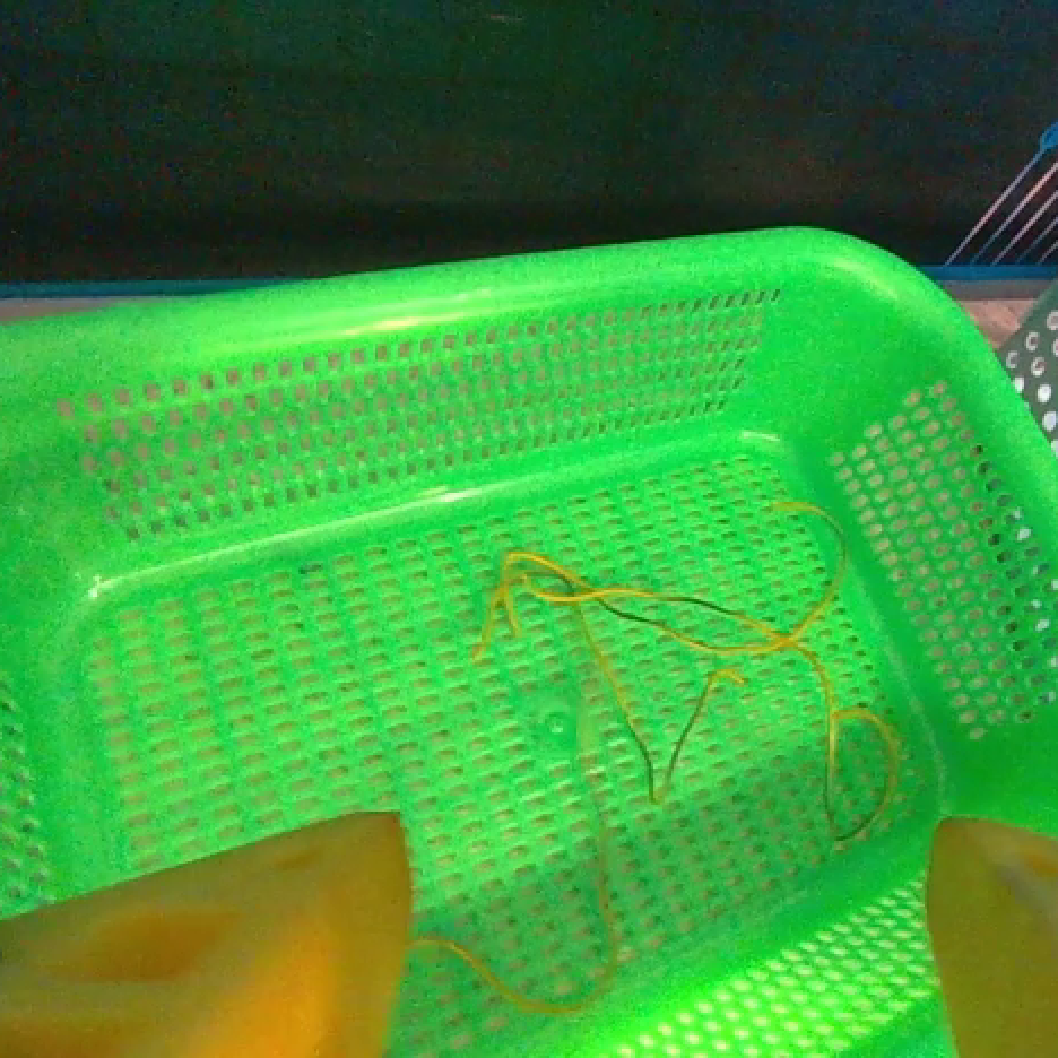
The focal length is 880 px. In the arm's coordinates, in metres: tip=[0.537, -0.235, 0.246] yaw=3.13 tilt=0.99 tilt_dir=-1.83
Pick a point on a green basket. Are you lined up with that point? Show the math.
Green basket: at (224, 518)
Going straight down, the gripper lands at: (432, 949)
Gap right in the picture ~ -0.088 m
Gap up in the picture ~ 0.132 m
Picture right, in the arm's axes = (cos(yaw), sin(yaw)) = (cos(3.13), sin(3.13)) = (-1.000, 0.012)
Picture up, in the arm's axes = (-sin(yaw), cos(yaw)) = (-0.012, -1.000)
Move = gap right * picture right + gap up * picture up = -0.088 * (-1.000, 0.012) + 0.132 * (-0.012, -1.000) = (0.086, -0.133) m
New position = tip + move = (0.537, -0.235) + (0.086, -0.133) = (0.623, -0.368) m
Distance to move = sqrt(0.086**2 + (-0.133)**2) = 0.158 m
Lined up (within 0.02 m)? 0.158 >= 0.02, so no
